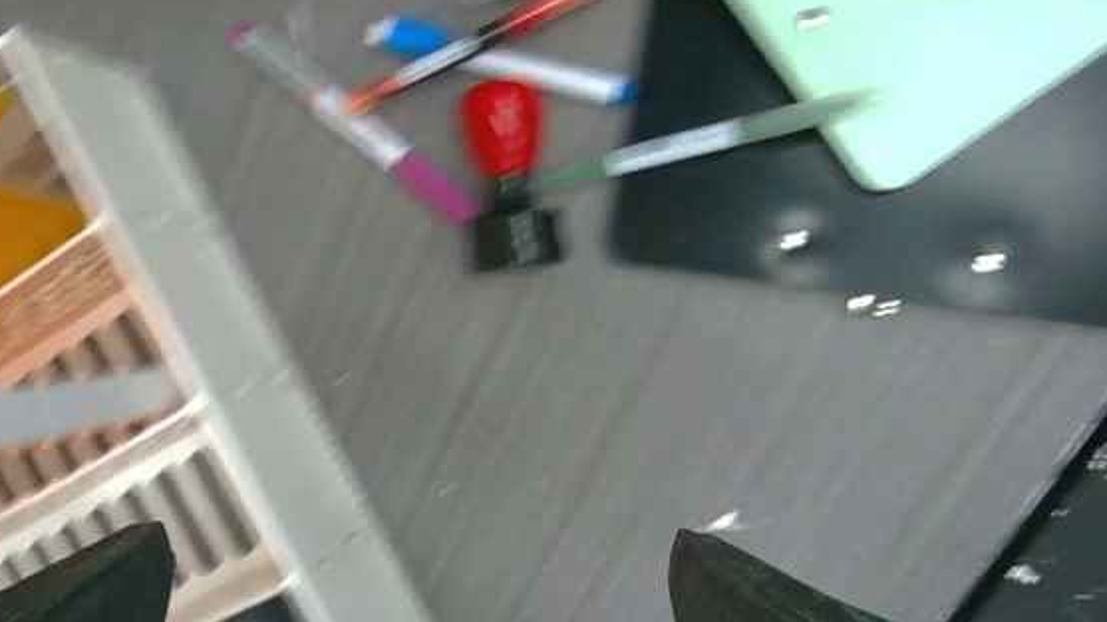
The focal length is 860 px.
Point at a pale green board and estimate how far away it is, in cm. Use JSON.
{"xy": [954, 30], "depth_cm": 31.7}
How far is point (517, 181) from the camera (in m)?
0.36
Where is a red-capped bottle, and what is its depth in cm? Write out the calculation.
Pixel: (515, 239)
Edge pixels: (500, 79), (517, 267)
Size in the image = sqrt((517 - 500)^2 + (267 - 79)^2) = 189 px
Actual size: about 7.6 cm
Distance from the camera = focal length * actual size / size in the image = 860 * 7.6 / 189 = 34.6 cm
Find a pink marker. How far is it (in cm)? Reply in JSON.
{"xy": [265, 46], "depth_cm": 39.5}
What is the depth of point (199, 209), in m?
0.40
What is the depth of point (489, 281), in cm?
39.0
